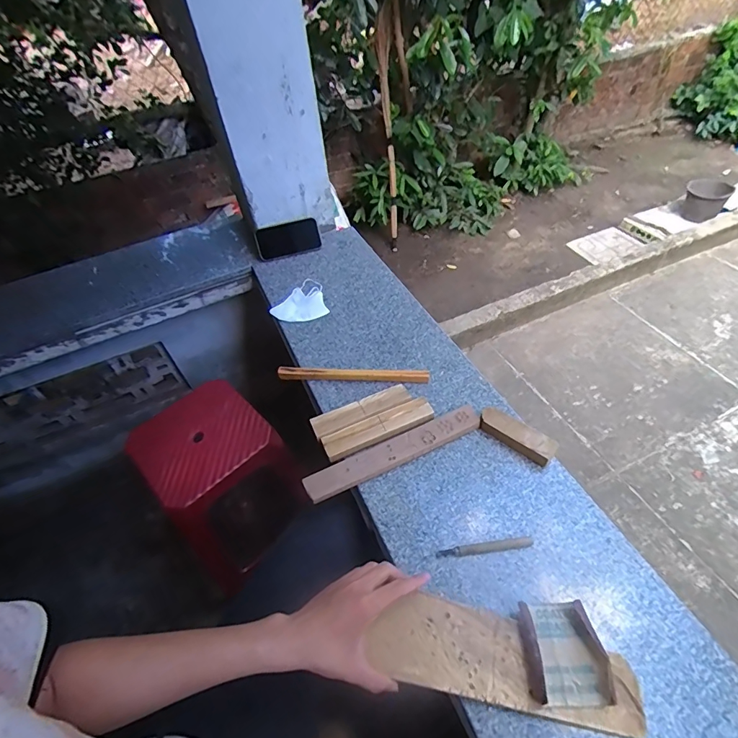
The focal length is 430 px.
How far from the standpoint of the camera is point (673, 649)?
0.501 m

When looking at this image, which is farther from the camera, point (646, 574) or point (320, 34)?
point (320, 34)

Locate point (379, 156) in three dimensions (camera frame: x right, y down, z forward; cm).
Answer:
(6.4, -131.2, 265.1)

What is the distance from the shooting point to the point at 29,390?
1.278 metres

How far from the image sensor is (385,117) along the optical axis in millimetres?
2490

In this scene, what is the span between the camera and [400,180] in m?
2.607

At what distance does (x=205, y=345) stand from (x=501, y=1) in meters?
2.280

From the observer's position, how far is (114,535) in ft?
4.310

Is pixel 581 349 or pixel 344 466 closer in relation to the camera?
pixel 344 466

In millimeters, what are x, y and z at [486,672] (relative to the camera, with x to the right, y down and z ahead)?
(132, 341, 483)

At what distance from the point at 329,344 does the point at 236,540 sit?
0.767m

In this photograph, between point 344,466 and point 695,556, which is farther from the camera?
point 695,556

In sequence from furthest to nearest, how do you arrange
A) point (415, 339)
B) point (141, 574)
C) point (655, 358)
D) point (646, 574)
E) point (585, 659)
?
1. point (655, 358)
2. point (141, 574)
3. point (415, 339)
4. point (646, 574)
5. point (585, 659)

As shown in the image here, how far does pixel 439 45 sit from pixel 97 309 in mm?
2033

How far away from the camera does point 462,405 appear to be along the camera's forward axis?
75.6 cm

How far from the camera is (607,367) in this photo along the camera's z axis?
1844 mm

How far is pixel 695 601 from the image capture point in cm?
124.9

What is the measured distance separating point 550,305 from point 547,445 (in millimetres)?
1523

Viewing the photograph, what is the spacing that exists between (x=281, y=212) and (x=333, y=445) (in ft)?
2.118

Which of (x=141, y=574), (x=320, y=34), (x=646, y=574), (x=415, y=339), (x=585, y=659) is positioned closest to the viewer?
(x=585, y=659)

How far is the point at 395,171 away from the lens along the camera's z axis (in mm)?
2550

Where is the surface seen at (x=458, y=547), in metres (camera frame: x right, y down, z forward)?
(0.124, 0.247, 0.596)

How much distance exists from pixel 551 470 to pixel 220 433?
68.1cm
